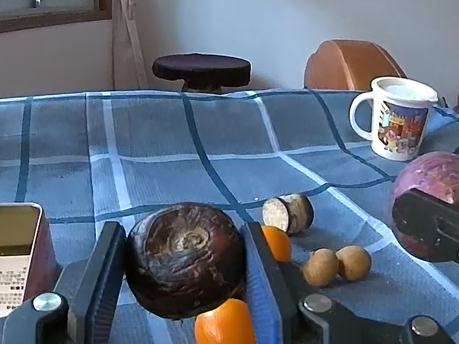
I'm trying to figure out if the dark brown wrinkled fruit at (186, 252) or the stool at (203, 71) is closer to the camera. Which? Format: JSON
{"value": "dark brown wrinkled fruit"}
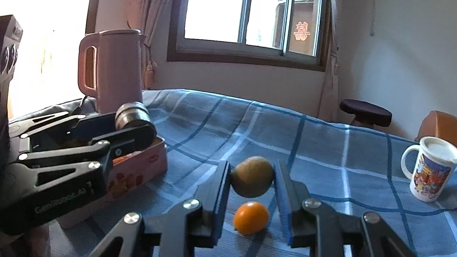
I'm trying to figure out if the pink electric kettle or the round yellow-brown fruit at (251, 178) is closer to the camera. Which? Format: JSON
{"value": "round yellow-brown fruit"}
